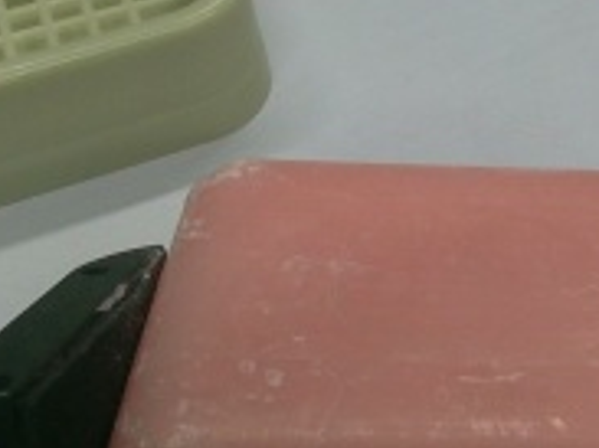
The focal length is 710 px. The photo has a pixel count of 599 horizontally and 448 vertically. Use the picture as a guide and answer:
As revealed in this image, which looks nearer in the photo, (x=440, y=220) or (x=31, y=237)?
(x=440, y=220)

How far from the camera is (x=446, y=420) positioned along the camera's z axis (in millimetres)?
67

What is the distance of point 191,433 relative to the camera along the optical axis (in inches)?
2.70

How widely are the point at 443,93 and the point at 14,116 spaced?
100mm

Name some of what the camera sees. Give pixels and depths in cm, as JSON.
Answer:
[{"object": "pink soap bar", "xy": [479, 377], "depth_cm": 7.0}]

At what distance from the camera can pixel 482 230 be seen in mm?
85

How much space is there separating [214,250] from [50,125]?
0.289 ft

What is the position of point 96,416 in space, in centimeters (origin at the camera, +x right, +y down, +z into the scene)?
(-2.1, 2.0, 7.6)

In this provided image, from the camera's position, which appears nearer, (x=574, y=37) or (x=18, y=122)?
(x=18, y=122)

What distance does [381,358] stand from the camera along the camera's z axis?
7.3 cm

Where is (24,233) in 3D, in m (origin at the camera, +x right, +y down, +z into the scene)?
(-0.060, 0.002, 0.166)

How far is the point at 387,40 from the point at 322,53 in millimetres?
18

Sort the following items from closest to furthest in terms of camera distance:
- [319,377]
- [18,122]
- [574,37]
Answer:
[319,377] → [18,122] → [574,37]

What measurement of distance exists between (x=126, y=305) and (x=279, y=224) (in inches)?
0.79

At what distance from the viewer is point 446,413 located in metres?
0.067

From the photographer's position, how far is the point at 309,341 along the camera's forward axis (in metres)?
0.075

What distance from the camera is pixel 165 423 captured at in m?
0.070

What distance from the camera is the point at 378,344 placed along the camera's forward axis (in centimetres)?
7.4
